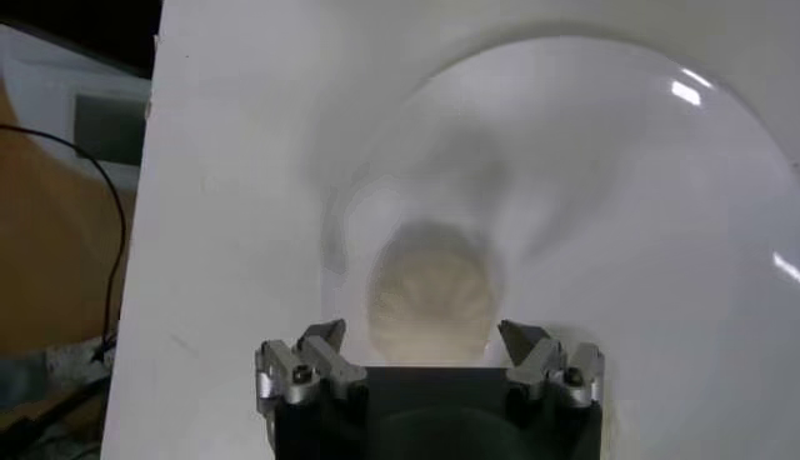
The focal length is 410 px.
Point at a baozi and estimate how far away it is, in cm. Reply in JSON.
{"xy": [429, 300], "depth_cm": 27.7}
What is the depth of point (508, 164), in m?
0.272
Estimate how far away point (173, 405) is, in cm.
28.5
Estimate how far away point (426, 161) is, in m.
0.267
